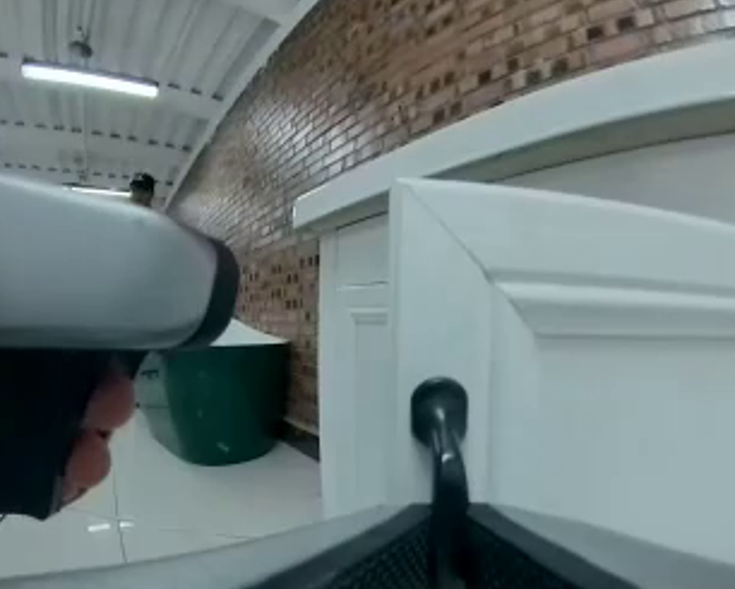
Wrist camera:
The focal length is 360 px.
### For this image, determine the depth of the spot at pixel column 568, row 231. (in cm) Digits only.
11.0

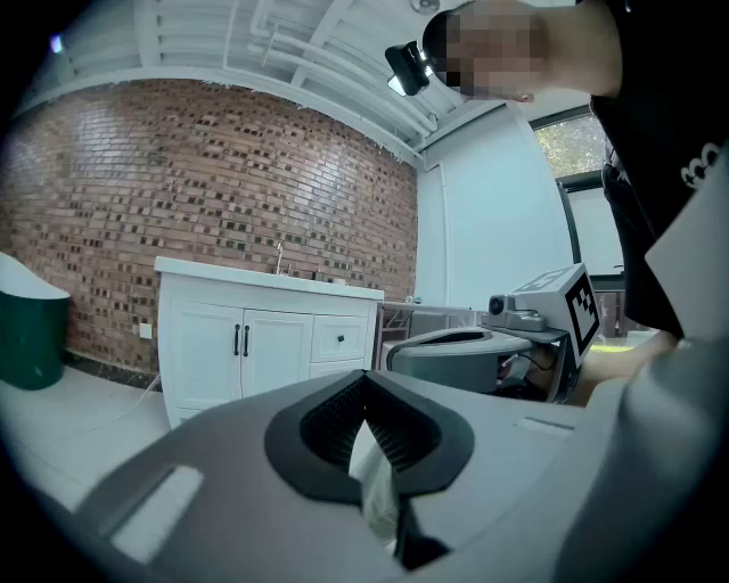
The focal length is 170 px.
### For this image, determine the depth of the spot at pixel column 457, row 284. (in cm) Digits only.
146.6

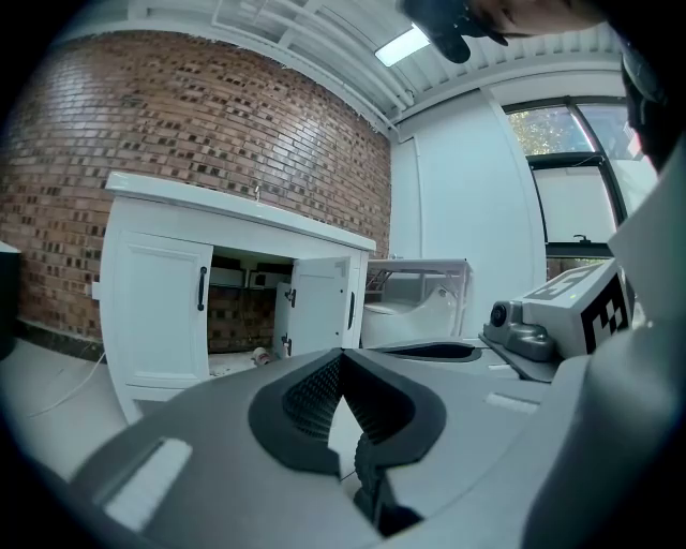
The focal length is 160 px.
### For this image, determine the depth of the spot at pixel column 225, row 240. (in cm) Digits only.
41.2

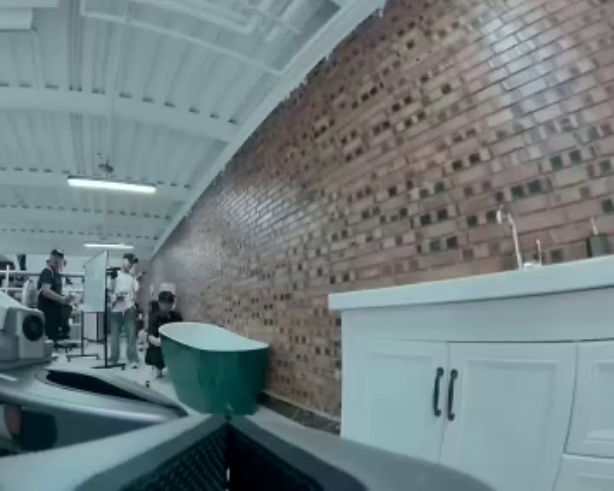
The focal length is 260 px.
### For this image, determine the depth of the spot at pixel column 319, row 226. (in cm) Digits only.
171.6

